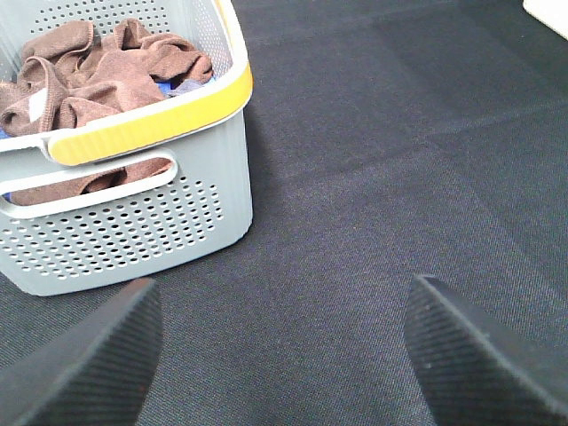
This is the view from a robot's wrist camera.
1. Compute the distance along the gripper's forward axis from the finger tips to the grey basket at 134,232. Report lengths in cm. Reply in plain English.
The fingertips would draw level with the grey basket at 134,232 after a forward move of 22 cm.
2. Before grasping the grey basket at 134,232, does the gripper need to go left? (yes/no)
yes
